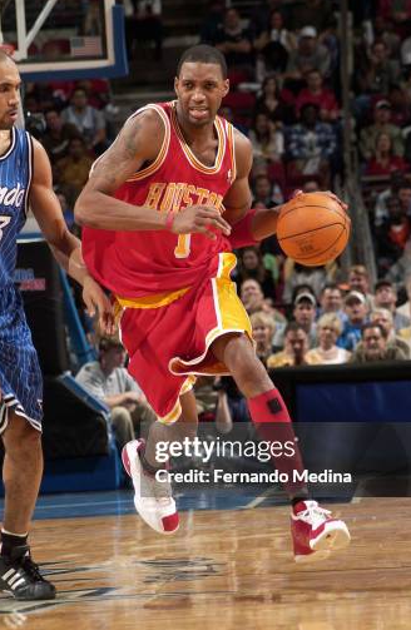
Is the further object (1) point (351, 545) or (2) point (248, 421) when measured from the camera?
(2) point (248, 421)

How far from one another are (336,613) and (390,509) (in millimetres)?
5238

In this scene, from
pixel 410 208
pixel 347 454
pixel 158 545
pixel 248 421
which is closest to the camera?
pixel 158 545

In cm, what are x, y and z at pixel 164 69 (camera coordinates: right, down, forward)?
(-53, -320, 3077)

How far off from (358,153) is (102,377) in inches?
400

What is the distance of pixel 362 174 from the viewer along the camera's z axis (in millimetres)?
27404

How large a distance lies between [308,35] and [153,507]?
62.9 ft

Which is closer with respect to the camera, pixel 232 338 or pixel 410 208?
pixel 232 338

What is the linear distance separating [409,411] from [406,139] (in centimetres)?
1171

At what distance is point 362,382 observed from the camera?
1611cm

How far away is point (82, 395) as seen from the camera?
53.6 ft

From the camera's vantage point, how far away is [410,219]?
25.3 meters

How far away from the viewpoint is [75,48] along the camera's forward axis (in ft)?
57.2

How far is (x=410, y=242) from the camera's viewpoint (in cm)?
2422

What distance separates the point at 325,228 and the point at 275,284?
13817 millimetres

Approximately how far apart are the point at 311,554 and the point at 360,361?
8.98 metres

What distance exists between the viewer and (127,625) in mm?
7941

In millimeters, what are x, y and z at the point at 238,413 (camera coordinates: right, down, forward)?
(253, 754, 17979)

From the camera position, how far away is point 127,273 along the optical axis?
1034cm

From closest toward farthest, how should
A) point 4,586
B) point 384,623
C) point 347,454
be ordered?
point 384,623
point 4,586
point 347,454

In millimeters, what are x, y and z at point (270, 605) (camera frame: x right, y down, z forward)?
(230, 1037, 8420)

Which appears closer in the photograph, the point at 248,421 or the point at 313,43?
the point at 248,421

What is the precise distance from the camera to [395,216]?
83.2 feet
